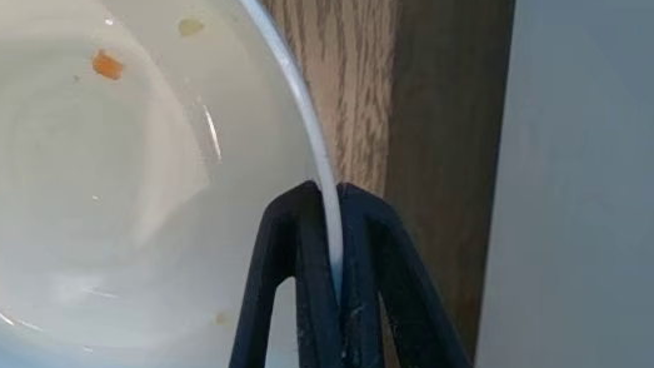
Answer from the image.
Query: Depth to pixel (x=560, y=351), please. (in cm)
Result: 43.5 centimeters, roughly.
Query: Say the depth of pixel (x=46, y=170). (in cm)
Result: The camera is 17.2 centimeters from pixel (x=46, y=170).
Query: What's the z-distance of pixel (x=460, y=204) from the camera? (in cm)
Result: Around 65.2 centimeters.
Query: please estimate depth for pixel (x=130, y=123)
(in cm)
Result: The camera is 16.5 centimeters from pixel (x=130, y=123).
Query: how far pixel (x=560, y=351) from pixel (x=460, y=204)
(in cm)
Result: Straight line: 22.9 centimeters.
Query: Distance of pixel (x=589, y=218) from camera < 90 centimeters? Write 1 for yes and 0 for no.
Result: 1
